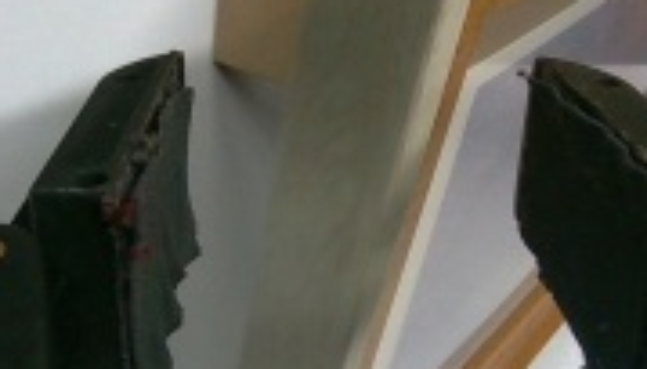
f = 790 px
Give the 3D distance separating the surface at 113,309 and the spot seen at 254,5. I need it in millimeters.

Approximately 233 millimeters.

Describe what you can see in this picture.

Two dark gripper fingers with ragged inner edges stick in from the left and right sides. Between them is what looks like a picture frame with a wooden edge and a pale inner border, slanting across the view. Behind it is a plain whitish surface, and a tan piece shows near the top.

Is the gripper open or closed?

The gripper is open, with a wide gap between its two fingers.

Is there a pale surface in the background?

Yes, there is.

